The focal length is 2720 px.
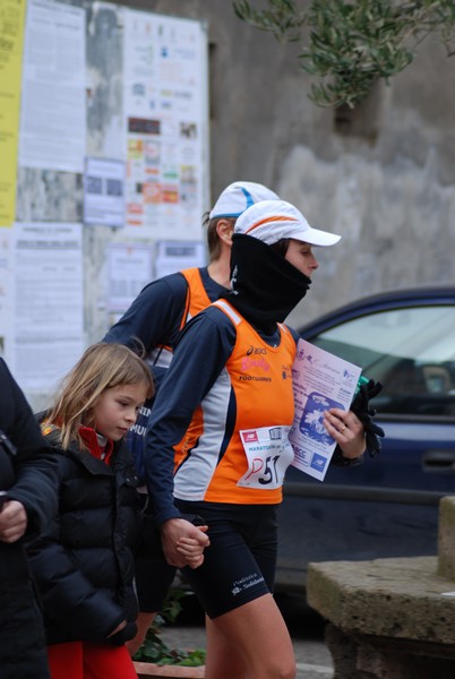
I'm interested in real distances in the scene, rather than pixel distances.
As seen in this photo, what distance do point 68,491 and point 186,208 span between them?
30.5 ft

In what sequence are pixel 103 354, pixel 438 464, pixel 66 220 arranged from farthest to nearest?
pixel 66 220 > pixel 438 464 > pixel 103 354

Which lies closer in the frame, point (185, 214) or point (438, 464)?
point (438, 464)

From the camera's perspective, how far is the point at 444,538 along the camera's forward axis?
910 centimetres

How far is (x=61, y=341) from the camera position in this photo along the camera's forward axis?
14.7m

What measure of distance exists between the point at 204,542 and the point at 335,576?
5.60 ft

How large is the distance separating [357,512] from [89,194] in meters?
3.76

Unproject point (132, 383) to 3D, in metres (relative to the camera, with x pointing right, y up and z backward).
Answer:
(-0.25, -0.11, -7.13)

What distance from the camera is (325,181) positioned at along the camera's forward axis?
2540 centimetres

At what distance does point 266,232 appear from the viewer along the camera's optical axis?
7.68 m

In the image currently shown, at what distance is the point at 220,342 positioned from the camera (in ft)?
24.5

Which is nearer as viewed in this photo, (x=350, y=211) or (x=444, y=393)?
(x=444, y=393)

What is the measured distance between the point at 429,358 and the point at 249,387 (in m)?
4.84

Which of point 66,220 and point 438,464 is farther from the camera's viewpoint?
point 66,220

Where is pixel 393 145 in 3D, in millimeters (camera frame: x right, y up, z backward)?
(1603, 1877, -26284)

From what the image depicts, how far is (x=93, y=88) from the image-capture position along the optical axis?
49.2 ft

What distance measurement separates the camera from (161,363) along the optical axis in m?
8.27

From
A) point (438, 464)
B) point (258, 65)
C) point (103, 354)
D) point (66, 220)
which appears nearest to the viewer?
point (103, 354)

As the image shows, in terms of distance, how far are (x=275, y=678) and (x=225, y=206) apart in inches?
74.3

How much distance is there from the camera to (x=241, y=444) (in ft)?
24.5

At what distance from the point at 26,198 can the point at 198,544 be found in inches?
291

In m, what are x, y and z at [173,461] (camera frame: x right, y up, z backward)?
(-0.15, -0.33, -7.37)

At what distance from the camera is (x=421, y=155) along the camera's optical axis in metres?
26.7
